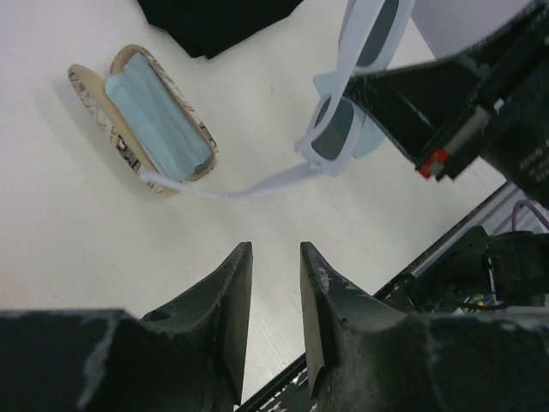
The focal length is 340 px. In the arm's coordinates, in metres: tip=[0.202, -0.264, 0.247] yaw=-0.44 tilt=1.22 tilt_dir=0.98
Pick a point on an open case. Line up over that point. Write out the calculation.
Open case: pixel (159, 129)
Spot straight below the gripper: (191, 285)
Offset right in the image ≈ -0.051 m
Offset up in the image ≈ 0.166 m
Image right, in the arm's axes = (cos(yaw), sin(yaw)) = (cos(-0.44), sin(-0.44)) = (0.905, -0.426)
Image up, in the arm's axes = (-sin(yaw), cos(yaw)) = (0.426, 0.905)
Move = offset right * image right + offset up * image up = -0.051 * (0.905, -0.426) + 0.166 * (0.426, 0.905) = (0.025, 0.172) m
New position = tip + move = (0.202, -0.264) + (0.025, 0.172) = (0.227, -0.092) m
Length of the move = sqrt(0.025^2 + 0.172^2) = 0.174 m
Lined up to begin with (within 0.02 m)? 0.174 >= 0.02, so no
